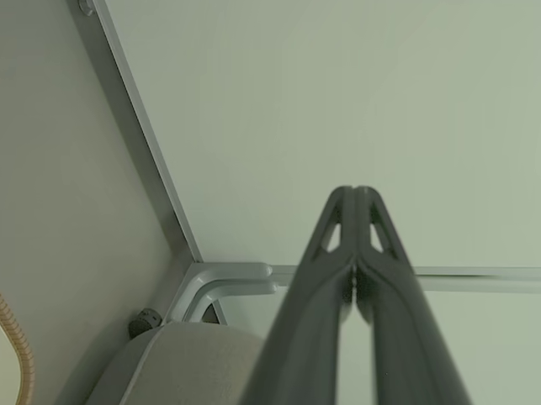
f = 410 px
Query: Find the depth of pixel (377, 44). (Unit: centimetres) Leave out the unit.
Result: 58.9
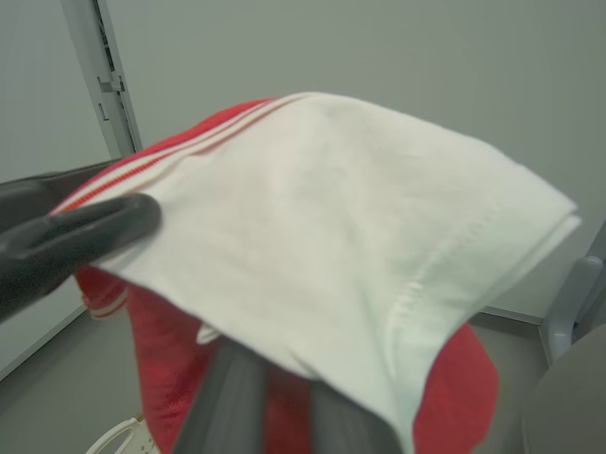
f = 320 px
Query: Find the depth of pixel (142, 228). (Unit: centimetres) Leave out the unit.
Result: 8.6
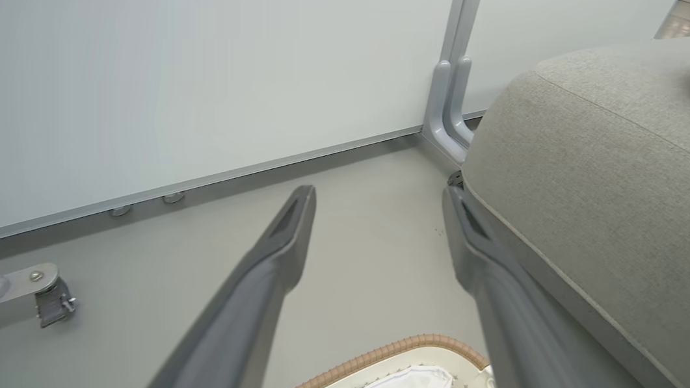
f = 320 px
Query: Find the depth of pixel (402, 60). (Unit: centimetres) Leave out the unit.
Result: 61.6
